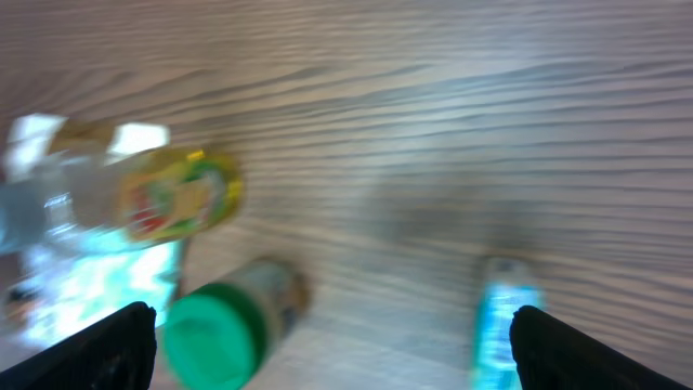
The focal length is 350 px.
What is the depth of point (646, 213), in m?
0.21
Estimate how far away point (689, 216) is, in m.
0.20
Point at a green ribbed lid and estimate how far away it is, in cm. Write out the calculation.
Position in the image: (214, 328)
Edges: (165, 336), (266, 336)
Size in pixels = 266 − 165 = 101 px
True size ≈ 6.5 cm
Depth = focal length × true size ÷ size in pixels = 350 × 6.5 ÷ 101 = 22.5 cm
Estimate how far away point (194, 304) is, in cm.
20.8
